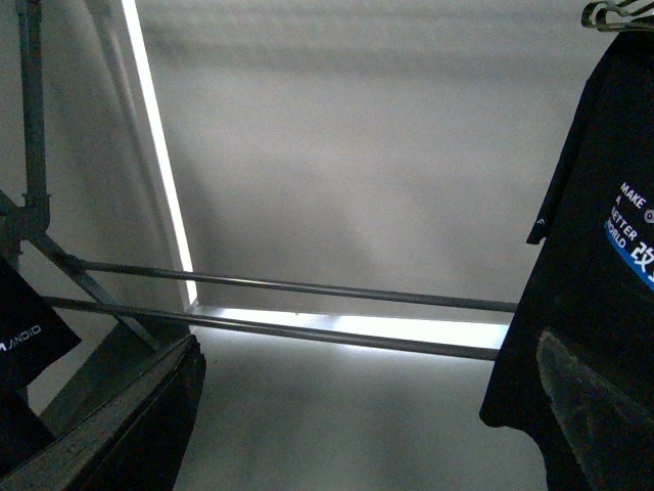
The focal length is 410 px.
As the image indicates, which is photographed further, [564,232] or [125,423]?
[564,232]

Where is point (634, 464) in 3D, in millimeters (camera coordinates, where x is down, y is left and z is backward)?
(39, -56, -73)

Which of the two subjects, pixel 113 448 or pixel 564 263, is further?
pixel 564 263

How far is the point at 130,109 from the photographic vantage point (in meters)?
1.384

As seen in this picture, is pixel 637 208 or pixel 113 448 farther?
pixel 637 208

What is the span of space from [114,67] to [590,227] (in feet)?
4.616

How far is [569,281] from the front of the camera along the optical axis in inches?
25.77

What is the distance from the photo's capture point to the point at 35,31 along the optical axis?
35.60 inches

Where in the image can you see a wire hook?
[603, 25]

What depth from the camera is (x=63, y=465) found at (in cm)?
6.2

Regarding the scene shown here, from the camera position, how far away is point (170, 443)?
0.271ft

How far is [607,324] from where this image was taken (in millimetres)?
582

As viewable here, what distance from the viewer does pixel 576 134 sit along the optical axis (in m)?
0.590

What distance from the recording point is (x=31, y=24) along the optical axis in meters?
0.891

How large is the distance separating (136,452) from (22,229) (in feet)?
4.166

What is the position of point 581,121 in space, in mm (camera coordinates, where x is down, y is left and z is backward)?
(-187, -367, -582)

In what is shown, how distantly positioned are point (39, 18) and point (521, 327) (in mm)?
1209
